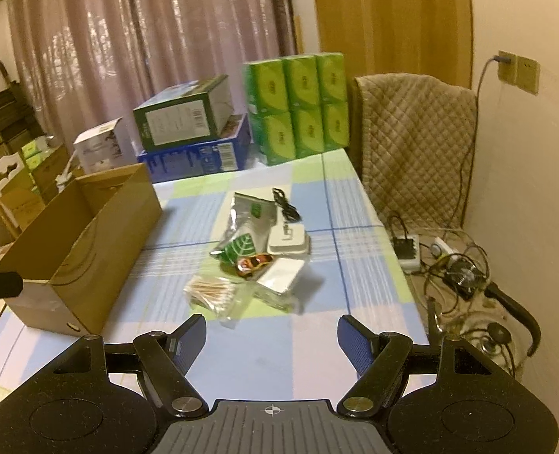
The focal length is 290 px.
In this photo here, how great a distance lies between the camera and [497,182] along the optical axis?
0.710m

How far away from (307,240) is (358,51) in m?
0.598

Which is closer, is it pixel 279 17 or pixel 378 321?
pixel 378 321

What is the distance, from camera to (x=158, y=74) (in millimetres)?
1431

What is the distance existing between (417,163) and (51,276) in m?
1.027

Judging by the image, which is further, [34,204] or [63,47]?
[63,47]

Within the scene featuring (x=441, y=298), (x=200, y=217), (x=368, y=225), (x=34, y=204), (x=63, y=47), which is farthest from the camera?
(x=63, y=47)

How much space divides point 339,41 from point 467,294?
2.594 feet

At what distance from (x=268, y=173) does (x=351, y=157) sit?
11.71 inches

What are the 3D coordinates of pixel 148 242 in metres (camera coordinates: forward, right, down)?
(0.546, -0.263, 0.029)

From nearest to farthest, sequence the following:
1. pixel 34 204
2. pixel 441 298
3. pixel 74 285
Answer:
pixel 74 285 < pixel 441 298 < pixel 34 204

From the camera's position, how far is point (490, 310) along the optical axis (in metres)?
0.653

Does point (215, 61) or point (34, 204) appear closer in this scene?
point (34, 204)

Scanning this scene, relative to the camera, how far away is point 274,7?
4.028ft

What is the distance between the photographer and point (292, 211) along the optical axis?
1.757 feet

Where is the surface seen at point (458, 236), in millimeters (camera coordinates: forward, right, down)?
(901, 636, 21)

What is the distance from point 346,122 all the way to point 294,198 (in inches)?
11.92

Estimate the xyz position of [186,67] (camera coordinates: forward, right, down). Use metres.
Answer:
(1.438, -0.518, -0.921)

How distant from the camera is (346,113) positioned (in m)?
0.729

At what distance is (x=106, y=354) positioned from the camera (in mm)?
74

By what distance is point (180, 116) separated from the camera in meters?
0.641

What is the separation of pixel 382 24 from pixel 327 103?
32.1cm

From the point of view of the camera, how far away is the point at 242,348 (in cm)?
34.0
